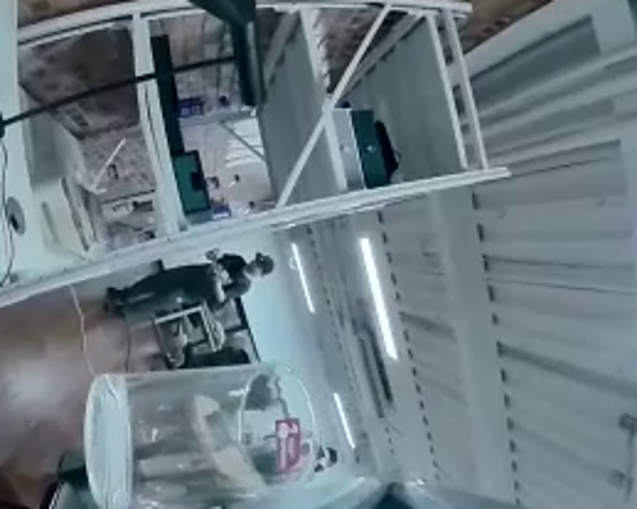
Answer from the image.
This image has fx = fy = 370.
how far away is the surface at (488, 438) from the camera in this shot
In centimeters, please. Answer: 304.1 cm
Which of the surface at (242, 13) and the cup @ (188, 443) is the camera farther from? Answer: the surface at (242, 13)
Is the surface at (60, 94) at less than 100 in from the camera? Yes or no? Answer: yes
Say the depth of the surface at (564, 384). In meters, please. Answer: 2.300 m
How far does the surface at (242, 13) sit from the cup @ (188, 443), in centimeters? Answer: 59.9 cm
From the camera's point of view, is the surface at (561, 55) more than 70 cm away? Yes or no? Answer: yes
